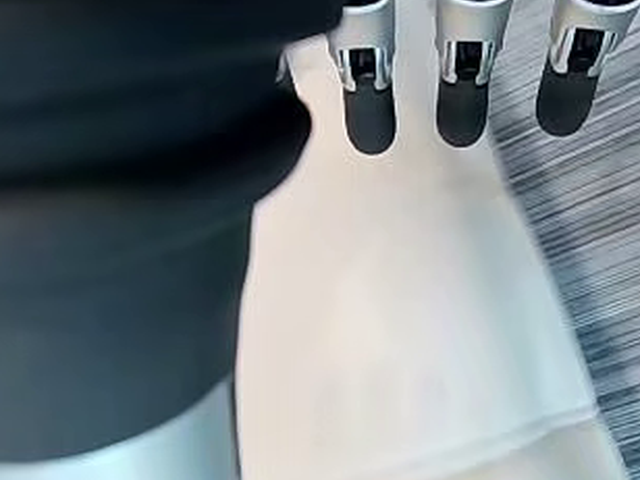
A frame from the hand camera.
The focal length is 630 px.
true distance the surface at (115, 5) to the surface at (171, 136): 1 cm
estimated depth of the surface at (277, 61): 6 cm
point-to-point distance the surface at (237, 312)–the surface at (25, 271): 2 cm
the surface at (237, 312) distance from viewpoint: 7 cm
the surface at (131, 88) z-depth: 5 cm
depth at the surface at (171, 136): 6 cm
